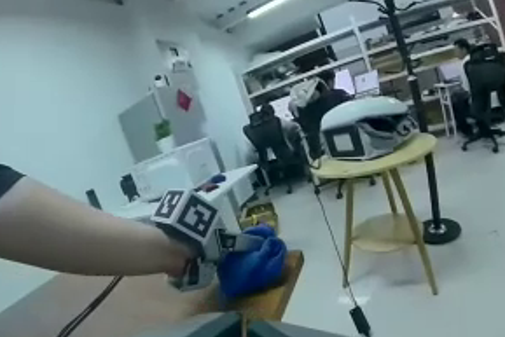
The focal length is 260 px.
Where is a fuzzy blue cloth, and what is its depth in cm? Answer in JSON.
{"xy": [250, 271], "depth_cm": 43.0}
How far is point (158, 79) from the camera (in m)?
2.068
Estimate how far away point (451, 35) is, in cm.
293.3
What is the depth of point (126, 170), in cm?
213.8
